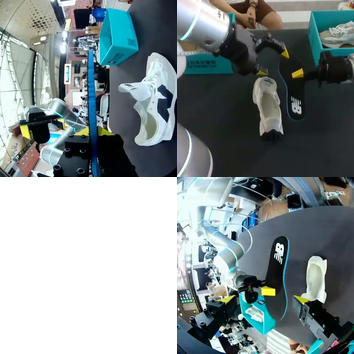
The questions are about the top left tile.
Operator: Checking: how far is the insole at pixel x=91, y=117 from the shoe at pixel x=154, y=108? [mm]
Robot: 170 mm
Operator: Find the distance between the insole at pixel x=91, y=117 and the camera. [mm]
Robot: 82 mm
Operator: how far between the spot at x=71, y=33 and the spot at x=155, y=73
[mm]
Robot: 7123 mm
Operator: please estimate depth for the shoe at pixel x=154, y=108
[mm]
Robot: 157 mm
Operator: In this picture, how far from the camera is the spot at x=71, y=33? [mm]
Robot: 5679 mm
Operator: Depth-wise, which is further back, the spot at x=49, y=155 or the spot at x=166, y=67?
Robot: the spot at x=49, y=155
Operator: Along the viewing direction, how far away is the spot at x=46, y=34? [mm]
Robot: 5362 mm
